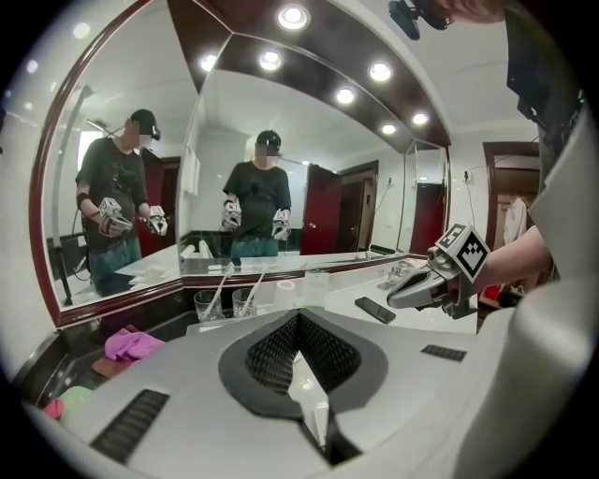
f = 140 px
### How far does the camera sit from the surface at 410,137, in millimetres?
908 millimetres or so.

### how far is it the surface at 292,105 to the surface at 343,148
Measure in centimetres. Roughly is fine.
That's roughly 94 centimetres.

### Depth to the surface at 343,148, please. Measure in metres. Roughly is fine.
Roughly 1.69 metres.

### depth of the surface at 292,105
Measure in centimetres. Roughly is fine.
Estimated at 104 centimetres.

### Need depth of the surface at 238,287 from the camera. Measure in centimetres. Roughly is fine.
The depth is 43 centimetres.

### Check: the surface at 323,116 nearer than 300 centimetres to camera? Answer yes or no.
Yes

